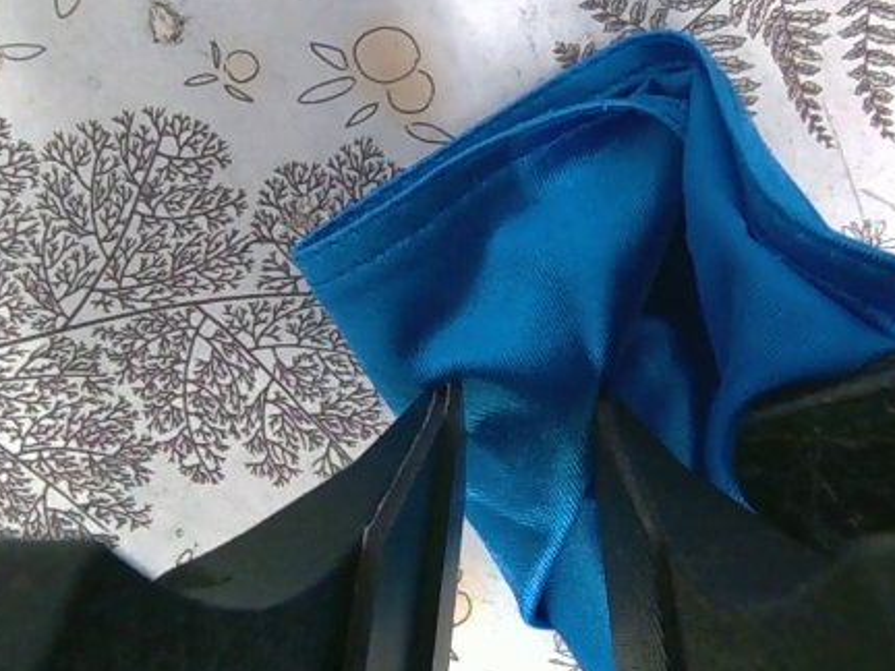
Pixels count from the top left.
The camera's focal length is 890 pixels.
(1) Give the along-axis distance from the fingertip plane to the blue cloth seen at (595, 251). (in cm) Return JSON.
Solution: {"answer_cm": 1.0}
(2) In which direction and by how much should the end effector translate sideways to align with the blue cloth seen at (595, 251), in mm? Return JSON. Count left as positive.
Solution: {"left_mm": -11}
